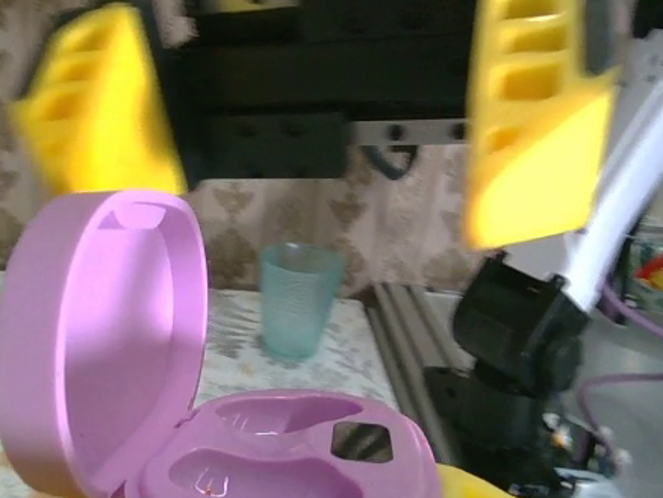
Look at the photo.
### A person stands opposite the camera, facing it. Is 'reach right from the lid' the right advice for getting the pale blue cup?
no

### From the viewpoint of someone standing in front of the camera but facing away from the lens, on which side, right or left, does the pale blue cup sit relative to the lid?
right

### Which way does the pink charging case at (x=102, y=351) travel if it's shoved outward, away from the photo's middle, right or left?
left

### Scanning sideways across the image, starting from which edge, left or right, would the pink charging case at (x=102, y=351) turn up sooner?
left

